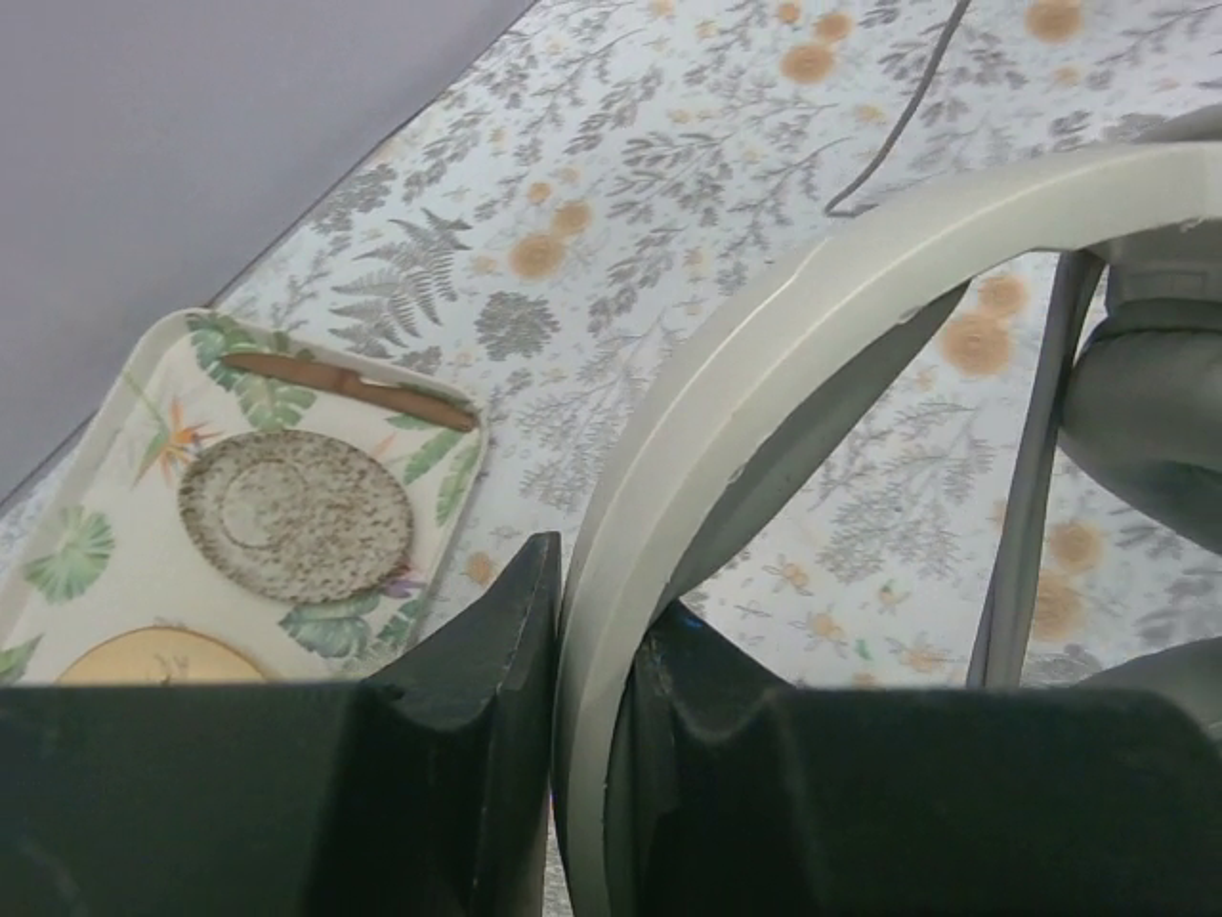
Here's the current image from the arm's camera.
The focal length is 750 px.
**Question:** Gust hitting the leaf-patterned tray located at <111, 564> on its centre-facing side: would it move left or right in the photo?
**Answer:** Left.

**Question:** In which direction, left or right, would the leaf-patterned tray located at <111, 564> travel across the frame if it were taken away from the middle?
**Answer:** Left.

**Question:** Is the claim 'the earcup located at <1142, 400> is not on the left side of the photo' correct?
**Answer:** Yes.

